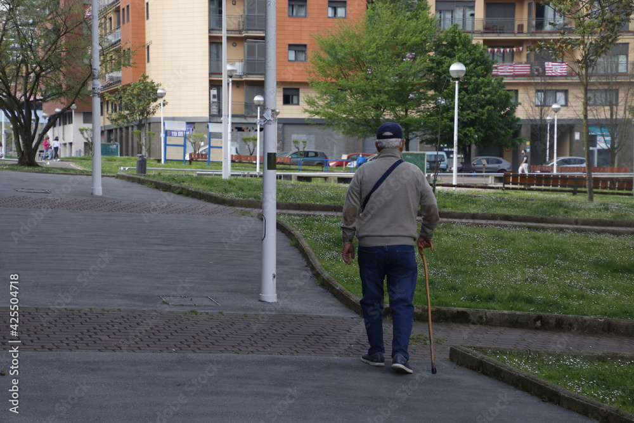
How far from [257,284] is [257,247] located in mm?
3012

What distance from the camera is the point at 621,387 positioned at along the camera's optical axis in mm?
6051

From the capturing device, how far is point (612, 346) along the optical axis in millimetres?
8539

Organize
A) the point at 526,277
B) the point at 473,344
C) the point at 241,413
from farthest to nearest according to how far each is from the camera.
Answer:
1. the point at 526,277
2. the point at 473,344
3. the point at 241,413

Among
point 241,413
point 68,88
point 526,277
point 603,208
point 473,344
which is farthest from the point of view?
point 68,88

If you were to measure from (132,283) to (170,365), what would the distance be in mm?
3893

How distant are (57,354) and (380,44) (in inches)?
1734

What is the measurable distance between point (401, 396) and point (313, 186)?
20.7 meters

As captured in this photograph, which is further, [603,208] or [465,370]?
[603,208]

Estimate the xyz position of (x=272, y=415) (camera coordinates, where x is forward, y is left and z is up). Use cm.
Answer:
(494, 28, -126)

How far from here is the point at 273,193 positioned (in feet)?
30.5

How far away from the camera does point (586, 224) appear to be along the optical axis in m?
19.0

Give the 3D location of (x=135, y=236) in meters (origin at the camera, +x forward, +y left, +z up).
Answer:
(13.52, 3.07, -0.43)

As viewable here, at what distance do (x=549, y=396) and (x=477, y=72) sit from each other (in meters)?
49.1

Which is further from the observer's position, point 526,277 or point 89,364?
point 526,277

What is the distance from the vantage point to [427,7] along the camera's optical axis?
165 ft

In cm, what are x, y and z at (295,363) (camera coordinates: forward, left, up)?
(645, 18, -123)

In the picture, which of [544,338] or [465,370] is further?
[544,338]

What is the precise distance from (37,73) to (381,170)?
26.0 meters

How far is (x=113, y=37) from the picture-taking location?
228 ft

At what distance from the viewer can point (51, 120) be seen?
31266mm

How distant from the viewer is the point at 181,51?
61.4 m

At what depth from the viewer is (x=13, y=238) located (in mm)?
12391
